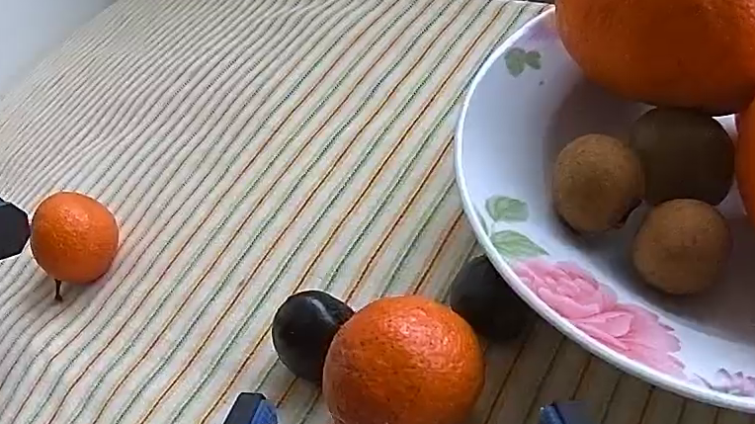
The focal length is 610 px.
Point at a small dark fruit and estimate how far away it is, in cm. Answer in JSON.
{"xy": [305, 321], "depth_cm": 15.9}
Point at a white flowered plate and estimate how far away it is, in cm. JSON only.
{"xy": [750, 343], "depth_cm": 12.6}
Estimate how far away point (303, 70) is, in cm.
26.8
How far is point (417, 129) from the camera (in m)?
0.226
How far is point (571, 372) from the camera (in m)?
0.153
